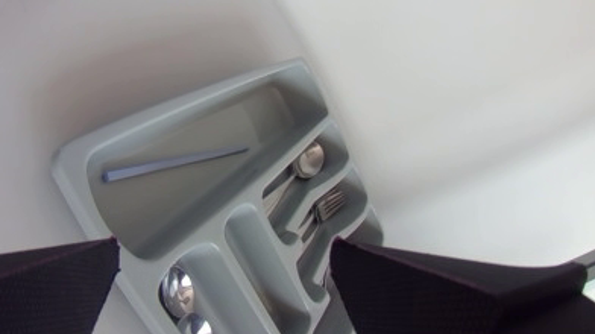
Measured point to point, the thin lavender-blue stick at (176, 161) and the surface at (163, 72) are 3.5 in apart.
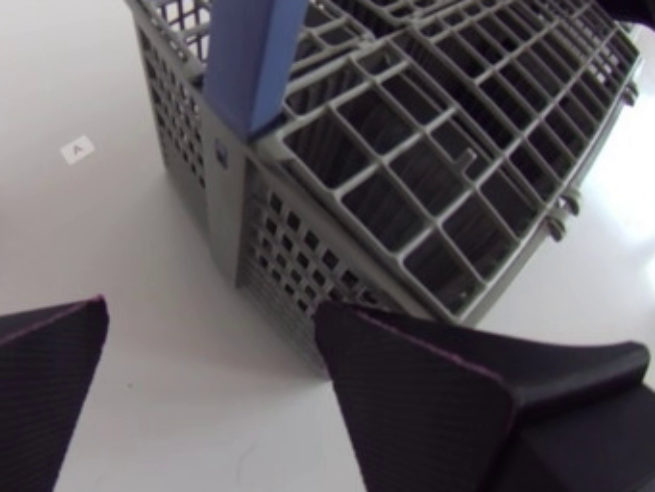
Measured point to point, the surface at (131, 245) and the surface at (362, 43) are 5.8 in apart.
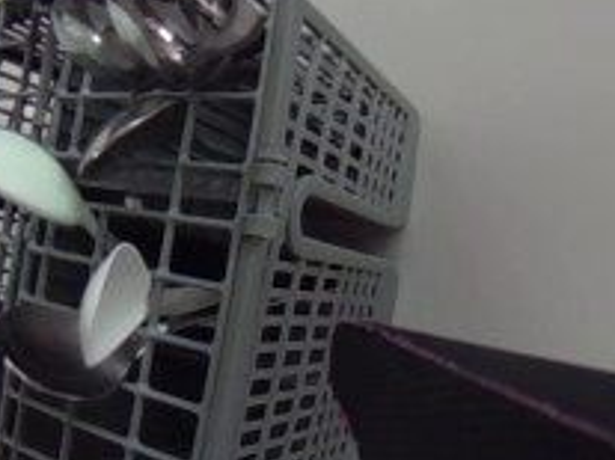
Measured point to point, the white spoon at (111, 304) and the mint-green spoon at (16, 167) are 1.4 in apart.
